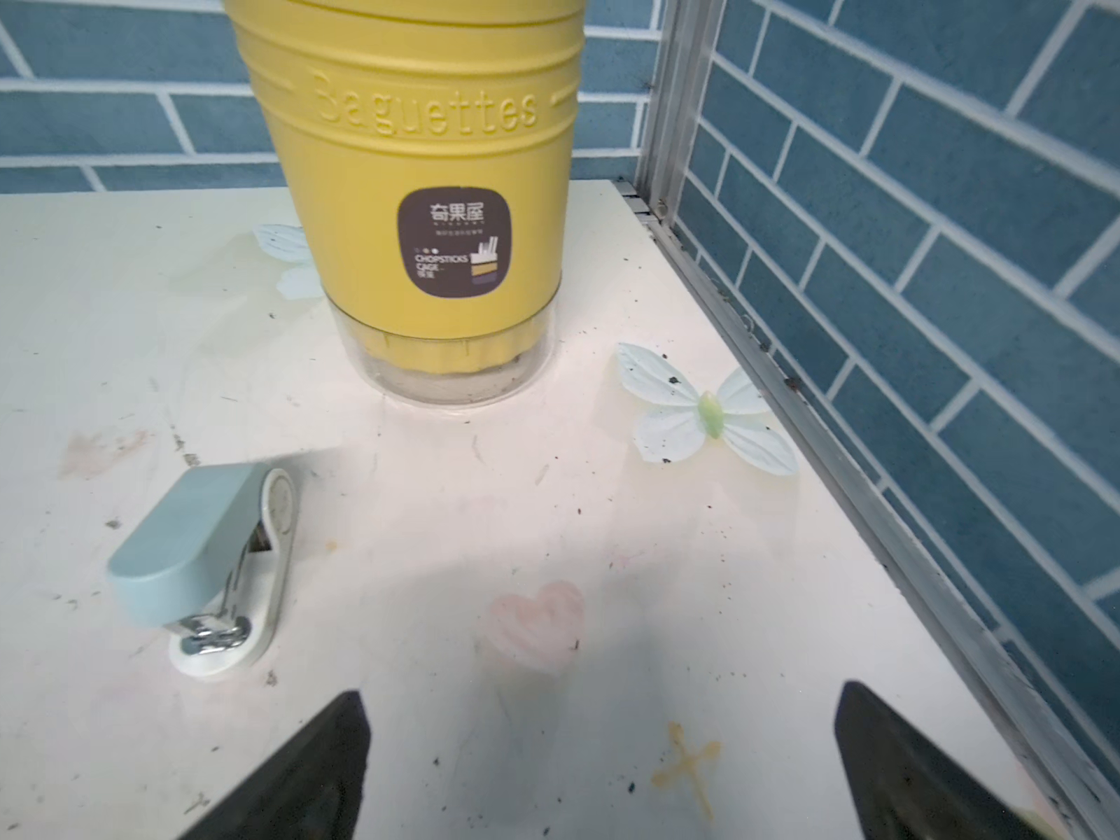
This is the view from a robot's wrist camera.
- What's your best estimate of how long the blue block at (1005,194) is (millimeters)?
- 118 millimeters.
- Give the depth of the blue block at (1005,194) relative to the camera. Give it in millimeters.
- 216 millimeters.
